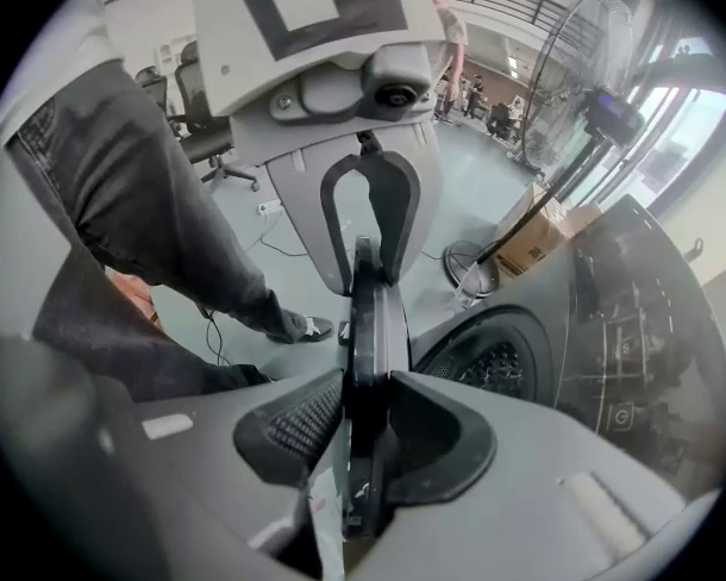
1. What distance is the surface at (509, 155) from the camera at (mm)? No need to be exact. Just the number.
2201
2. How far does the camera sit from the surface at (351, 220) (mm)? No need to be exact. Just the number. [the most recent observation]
1077
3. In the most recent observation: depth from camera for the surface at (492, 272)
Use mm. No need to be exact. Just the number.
1018
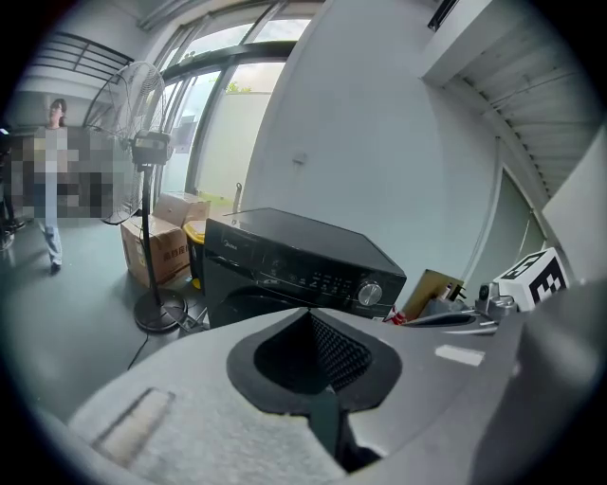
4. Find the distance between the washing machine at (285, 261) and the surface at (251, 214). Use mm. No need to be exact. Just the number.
308
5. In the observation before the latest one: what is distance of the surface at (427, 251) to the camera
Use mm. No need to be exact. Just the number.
1055
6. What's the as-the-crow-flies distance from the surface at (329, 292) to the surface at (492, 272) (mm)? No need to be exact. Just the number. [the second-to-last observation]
1030
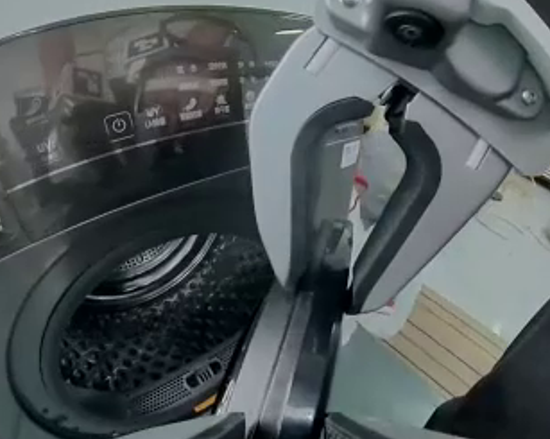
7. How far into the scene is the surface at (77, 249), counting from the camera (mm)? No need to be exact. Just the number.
199
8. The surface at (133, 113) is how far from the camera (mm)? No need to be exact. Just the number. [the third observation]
189
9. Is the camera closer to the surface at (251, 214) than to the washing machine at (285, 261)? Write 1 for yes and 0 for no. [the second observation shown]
0
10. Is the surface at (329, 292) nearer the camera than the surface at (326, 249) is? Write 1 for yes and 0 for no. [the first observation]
0
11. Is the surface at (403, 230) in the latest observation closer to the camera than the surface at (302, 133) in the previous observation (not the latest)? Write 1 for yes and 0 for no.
1
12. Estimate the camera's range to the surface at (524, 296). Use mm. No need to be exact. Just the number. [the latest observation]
1213
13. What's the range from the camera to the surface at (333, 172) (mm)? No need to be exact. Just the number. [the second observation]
939
